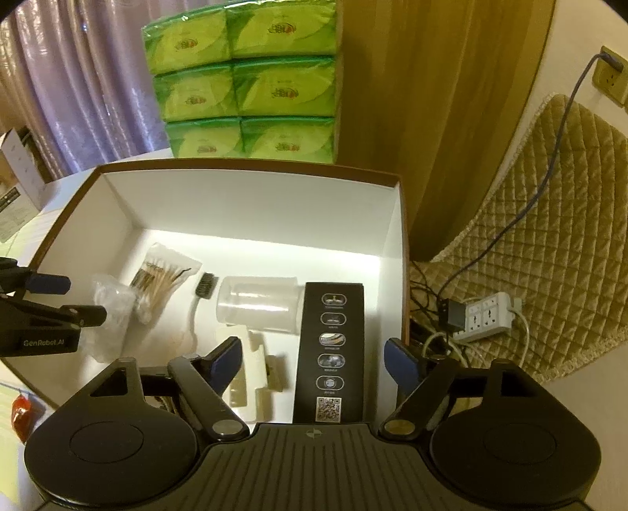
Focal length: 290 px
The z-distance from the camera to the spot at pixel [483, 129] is 50.8 centimeters.
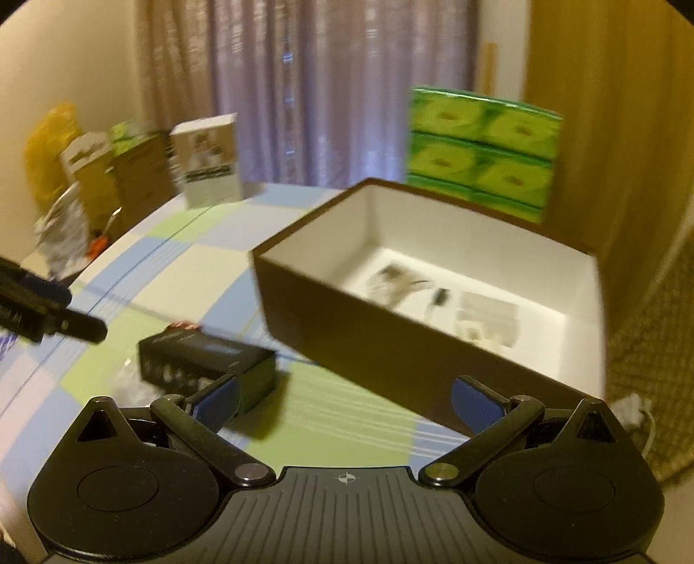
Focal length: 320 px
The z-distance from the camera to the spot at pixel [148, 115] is 153.9 centimeters.
